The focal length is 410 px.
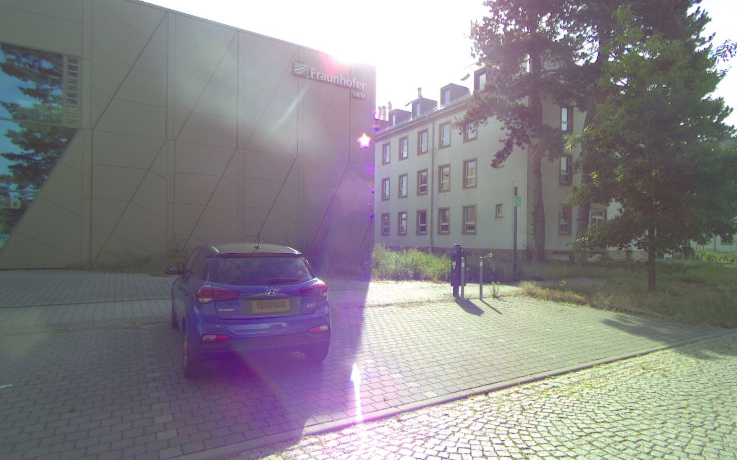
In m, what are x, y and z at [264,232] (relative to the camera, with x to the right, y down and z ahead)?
(-4.65, 0.13, 18.51)

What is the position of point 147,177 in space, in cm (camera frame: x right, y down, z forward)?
(-858, -198, 1611)

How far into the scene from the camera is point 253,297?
183 inches

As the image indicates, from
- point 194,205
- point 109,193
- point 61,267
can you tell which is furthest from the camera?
point 194,205

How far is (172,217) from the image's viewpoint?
651 inches

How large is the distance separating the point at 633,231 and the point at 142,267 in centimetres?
1524

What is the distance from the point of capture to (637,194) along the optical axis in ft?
37.8

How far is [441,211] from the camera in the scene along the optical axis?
3609cm

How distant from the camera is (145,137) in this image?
52.9ft

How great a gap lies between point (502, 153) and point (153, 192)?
67.0 feet

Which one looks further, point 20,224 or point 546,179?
point 546,179

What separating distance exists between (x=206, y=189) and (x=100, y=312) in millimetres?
10312

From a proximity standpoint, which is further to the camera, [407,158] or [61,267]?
[407,158]

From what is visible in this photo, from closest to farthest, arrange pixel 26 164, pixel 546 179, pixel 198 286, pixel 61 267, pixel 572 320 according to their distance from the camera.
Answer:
1. pixel 198 286
2. pixel 572 320
3. pixel 61 267
4. pixel 546 179
5. pixel 26 164

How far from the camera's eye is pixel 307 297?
485 cm

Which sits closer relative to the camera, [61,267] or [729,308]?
[729,308]

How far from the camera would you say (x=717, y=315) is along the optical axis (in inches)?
340

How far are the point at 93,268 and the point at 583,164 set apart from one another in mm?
16594

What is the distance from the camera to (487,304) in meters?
9.68

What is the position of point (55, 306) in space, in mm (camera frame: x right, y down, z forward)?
(-6026, 1419, 7936)

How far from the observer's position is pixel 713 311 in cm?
875

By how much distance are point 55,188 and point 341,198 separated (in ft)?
37.1

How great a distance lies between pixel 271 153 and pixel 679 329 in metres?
15.8
